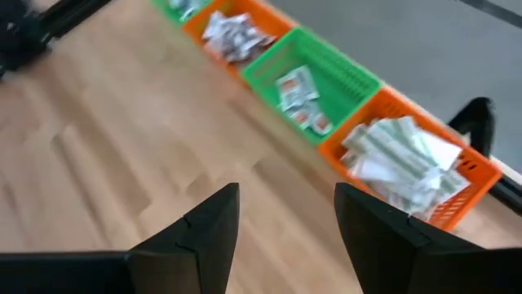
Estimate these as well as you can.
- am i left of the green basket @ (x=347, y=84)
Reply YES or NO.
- YES
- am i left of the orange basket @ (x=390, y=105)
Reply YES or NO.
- YES
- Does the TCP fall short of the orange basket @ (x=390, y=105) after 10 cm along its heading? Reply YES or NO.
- YES
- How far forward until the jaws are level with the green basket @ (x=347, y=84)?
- 27.5 cm
